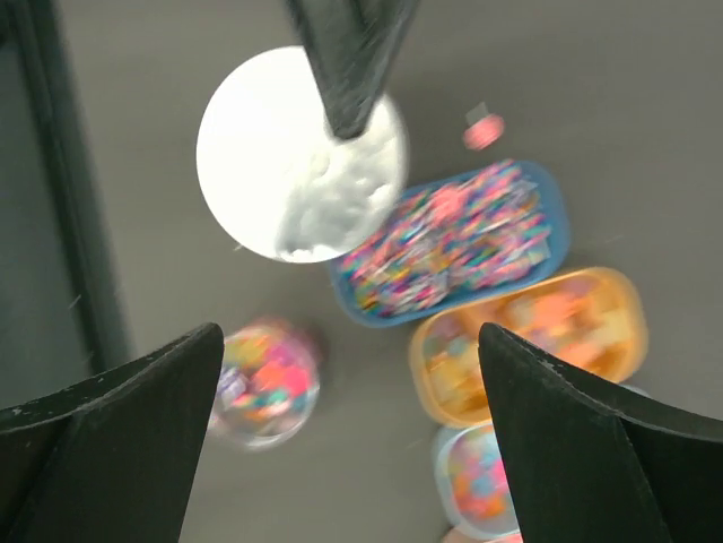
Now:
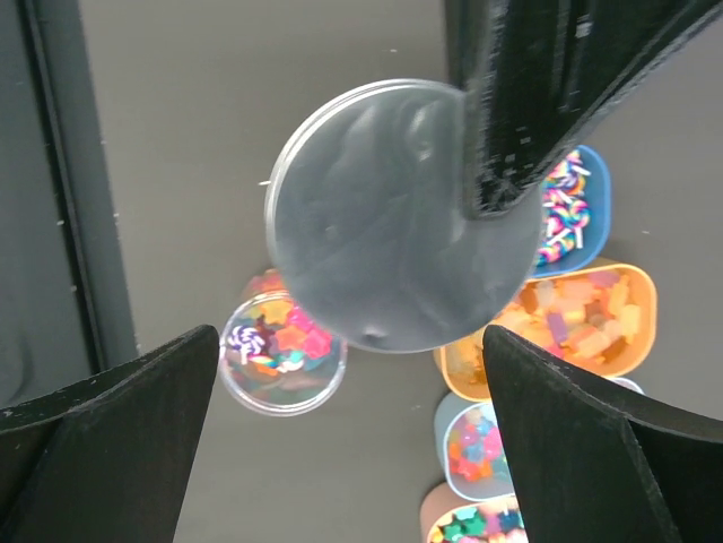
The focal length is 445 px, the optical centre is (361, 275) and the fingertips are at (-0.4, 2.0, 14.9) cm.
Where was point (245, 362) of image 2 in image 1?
[231, 408]
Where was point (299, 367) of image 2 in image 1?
[285, 408]
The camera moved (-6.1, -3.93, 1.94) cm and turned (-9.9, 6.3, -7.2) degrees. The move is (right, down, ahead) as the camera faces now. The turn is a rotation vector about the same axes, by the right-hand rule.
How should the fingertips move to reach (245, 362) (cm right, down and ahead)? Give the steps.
In image 1: (231, 408)
Lens distortion: small
Corrected for the turn = (231, 408) rotated by (9.9, -6.3, 7.2) degrees = (170, 311)
Shift in x = 170 - 245 = -75 px
Pixels from centre = 170 - 361 = -191 px
Depth = (focal length * move right - pixels from centre * move ahead) / shift = (445 * (-6.1) - (-191) * 1.94) / (-75) = (-2714.5 - (-370.54)) / (-75) = -2343.96 / (-75) = 31.3 cm
Right of the camera = (x - centre x) * depth / focal length = (245 - 361) * 31.3 / 445 = -8.2 cm
Down from the camera = (y - centre y) * depth / focal length = (362 - 275) * 31.3 / 445 = 6.1 cm
From the fingertips = (right, down, depth) - fingertips = (-8.2, 6.1, 31.3) - (-0.4, 2.0, 14.9) = (-7.8, 4.1, 16.4) cm
Between the fingers? no
